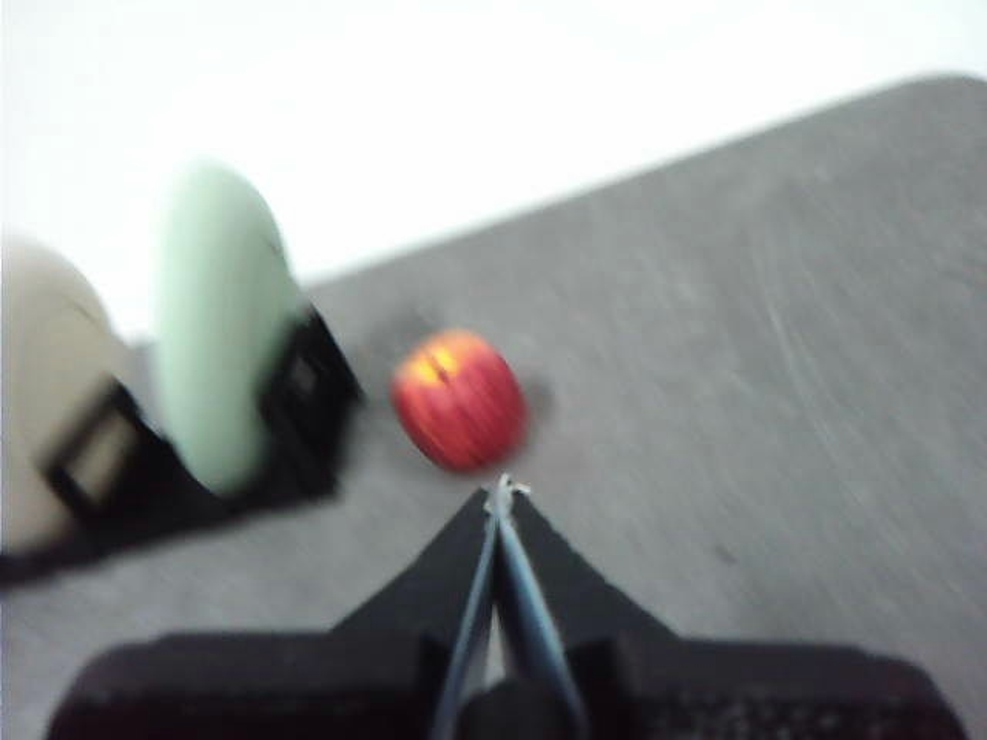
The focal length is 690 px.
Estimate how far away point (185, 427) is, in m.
0.365
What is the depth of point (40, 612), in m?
0.444
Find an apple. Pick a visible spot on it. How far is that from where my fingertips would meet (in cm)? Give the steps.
Where the fingertips would meet: at (505, 501), depth ≈ 13.4 cm
Apple: at (460, 400), depth ≈ 37.7 cm
Forward = object depth - fingertip depth = 37.7 - 13.4 = 24.3 cm
Right of the fingertips ≈ -2.5 cm
Down from the fingertips ≈ -0.8 cm
Total distance = √(forward² + right² + down²) = √(24.3² + (-2.5)² + (-0.8)²) = 24.4 cm
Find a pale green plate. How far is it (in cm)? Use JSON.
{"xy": [219, 327], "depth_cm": 37.1}
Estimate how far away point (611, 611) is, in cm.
8.6
